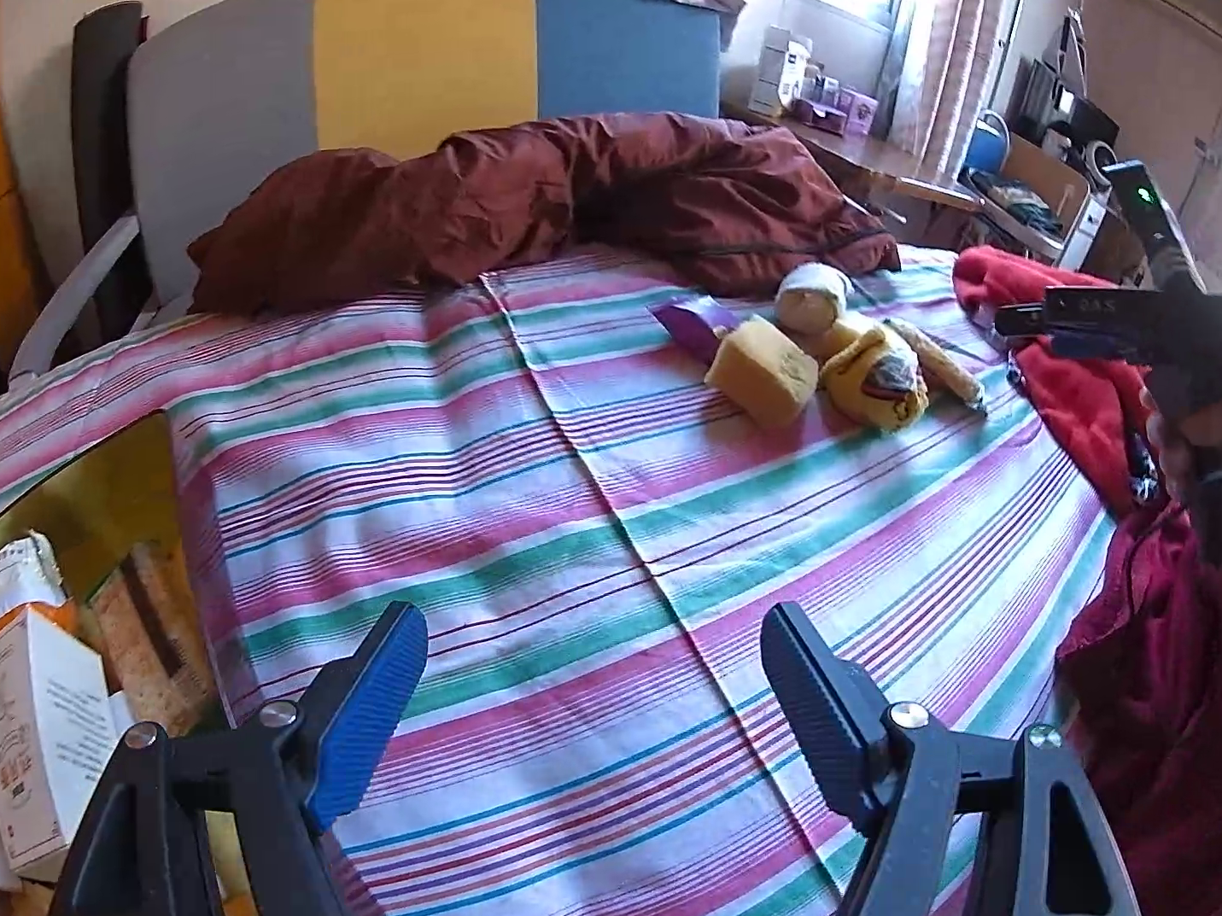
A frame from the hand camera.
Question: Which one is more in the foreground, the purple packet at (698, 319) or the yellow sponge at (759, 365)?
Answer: Of the yellow sponge at (759, 365) and the purple packet at (698, 319), the one nearer the lens is the yellow sponge.

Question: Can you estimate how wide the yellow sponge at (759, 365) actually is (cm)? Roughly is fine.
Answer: The yellow sponge at (759, 365) has a width of 6 cm.

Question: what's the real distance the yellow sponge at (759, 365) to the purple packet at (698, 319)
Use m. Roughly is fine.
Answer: The distance of the yellow sponge at (759, 365) from the purple packet at (698, 319) is about 0.07 m.

